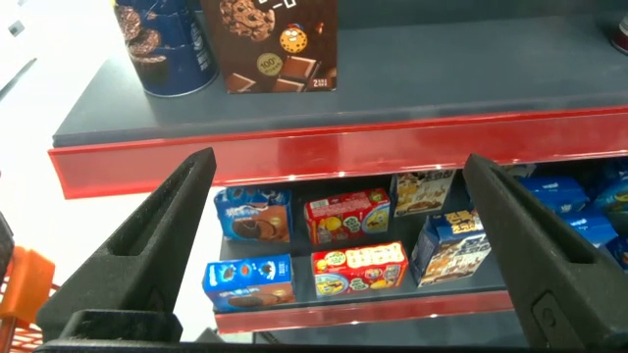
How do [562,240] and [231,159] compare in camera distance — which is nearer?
[562,240]

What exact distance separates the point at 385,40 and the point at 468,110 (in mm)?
115

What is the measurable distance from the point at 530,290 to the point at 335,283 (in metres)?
0.434

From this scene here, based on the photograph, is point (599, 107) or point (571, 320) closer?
point (571, 320)

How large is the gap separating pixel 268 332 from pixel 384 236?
0.266 m

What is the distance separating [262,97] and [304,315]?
39.7cm

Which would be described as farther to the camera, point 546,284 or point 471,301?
point 471,301

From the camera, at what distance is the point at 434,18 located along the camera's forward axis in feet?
1.054

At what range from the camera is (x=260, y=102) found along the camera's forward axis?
9.86 inches

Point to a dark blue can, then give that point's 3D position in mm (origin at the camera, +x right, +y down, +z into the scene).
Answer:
[162, 40], at (-109, -101, 231)

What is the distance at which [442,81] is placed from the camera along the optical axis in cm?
25.8

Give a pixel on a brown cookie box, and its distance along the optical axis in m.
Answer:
(270, 44), 0.229 m

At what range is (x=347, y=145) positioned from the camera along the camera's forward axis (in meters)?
0.239

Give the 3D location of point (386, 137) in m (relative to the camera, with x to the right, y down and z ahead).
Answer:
(0.054, -0.032, 0.239)

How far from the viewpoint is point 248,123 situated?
0.779ft

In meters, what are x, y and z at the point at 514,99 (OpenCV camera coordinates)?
(0.151, -0.061, 0.239)

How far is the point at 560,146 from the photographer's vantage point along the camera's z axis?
0.248 meters

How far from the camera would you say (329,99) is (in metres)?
0.249

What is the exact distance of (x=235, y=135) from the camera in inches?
9.21
